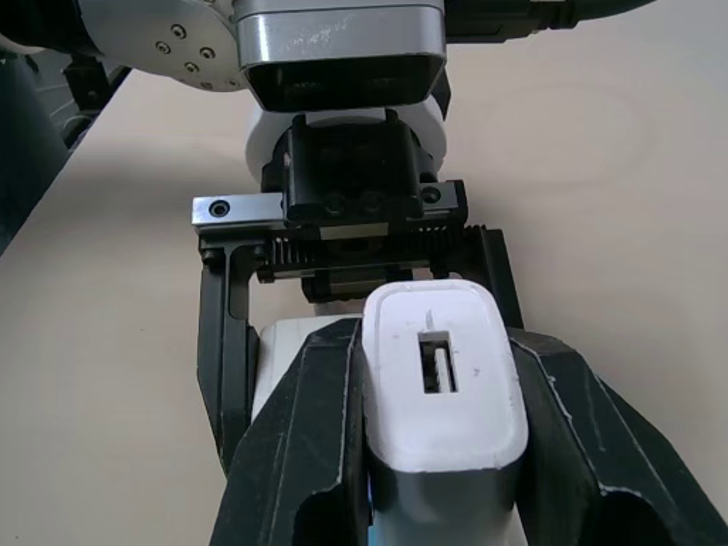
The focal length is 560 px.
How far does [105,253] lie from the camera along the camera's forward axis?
0.256 metres

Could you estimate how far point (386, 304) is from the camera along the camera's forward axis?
0.091 metres

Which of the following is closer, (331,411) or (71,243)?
(331,411)

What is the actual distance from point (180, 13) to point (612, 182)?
211 millimetres

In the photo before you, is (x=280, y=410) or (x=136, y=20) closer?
(x=280, y=410)

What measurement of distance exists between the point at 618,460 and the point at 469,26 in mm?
102

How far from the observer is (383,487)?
0.073 metres

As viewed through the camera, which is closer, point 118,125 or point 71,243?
point 71,243

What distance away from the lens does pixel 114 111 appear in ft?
1.192

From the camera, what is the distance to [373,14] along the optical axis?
0.100 metres

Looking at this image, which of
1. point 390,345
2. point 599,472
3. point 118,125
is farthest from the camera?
point 118,125

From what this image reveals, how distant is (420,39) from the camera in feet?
0.334

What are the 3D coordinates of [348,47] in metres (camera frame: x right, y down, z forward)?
(-0.003, -0.040, 0.101)

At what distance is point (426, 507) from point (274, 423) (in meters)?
0.024

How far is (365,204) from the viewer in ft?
0.455

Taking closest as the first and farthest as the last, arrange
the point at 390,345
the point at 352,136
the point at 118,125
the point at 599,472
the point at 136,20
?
the point at 599,472 < the point at 390,345 < the point at 352,136 < the point at 136,20 < the point at 118,125

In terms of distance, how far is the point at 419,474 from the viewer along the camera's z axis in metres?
0.069

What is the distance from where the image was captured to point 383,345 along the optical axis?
0.083 meters

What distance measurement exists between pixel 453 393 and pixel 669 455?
0.027 m

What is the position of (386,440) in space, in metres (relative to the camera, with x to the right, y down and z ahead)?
(0.003, 0.022, 0.072)

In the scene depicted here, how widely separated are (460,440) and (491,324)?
0.069 feet

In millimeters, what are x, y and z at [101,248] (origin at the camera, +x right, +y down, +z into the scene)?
(-119, -11, 259)

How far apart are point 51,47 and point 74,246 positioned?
0.085 m
